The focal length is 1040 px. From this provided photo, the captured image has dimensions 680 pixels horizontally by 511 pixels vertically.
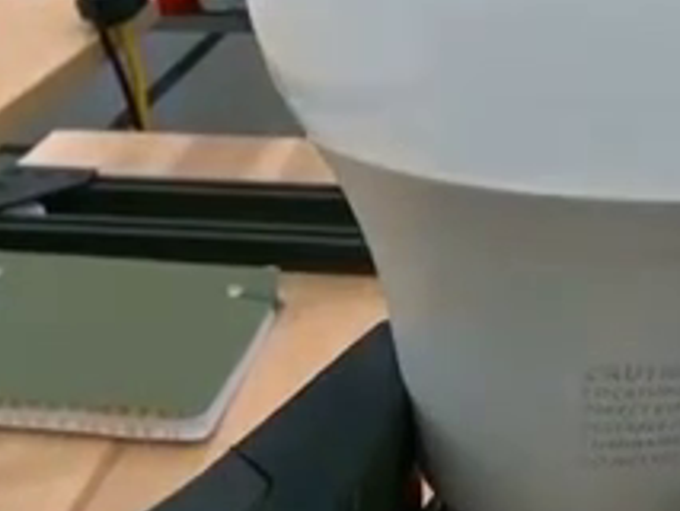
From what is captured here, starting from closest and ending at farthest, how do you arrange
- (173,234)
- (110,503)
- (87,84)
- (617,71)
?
(617,71) → (110,503) → (173,234) → (87,84)

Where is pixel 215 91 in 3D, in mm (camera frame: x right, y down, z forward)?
(-311, -428, 2730)

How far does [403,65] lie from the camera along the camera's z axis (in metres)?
0.064

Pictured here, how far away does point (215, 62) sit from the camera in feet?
9.666

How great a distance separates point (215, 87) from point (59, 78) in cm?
191.8

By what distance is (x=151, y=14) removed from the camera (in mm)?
967

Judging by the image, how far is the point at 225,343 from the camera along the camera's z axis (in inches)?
20.11

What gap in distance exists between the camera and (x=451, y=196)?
66 millimetres

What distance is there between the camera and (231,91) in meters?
2.721

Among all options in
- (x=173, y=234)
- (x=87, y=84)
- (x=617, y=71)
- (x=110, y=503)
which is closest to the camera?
(x=617, y=71)

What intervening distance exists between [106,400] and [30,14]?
0.627m

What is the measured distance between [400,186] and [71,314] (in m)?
0.490

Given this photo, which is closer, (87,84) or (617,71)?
(617,71)

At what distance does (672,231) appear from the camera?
0.204 feet

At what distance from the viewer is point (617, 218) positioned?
0.062m

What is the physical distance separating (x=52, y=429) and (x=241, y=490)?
0.426 m

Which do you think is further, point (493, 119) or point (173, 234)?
point (173, 234)

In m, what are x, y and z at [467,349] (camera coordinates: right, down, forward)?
(0.009, 0.007, 0.075)

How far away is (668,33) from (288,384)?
44.1cm

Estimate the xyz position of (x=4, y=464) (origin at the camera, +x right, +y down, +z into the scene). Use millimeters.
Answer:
(-137, 86, 460)

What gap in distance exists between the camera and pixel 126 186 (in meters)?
0.640

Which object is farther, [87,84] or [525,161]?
[87,84]
